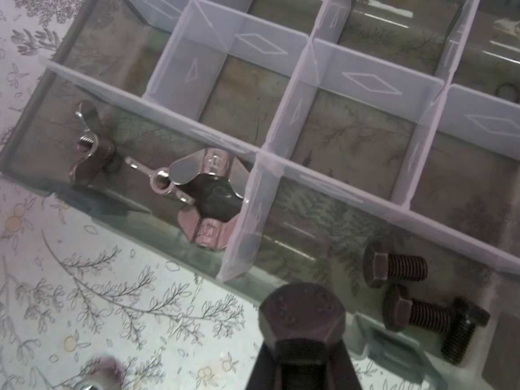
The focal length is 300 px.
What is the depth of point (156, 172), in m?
0.20
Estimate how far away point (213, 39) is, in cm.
20.1
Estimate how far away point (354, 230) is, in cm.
19.5
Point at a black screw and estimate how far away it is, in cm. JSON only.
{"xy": [472, 318], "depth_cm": 16.1}
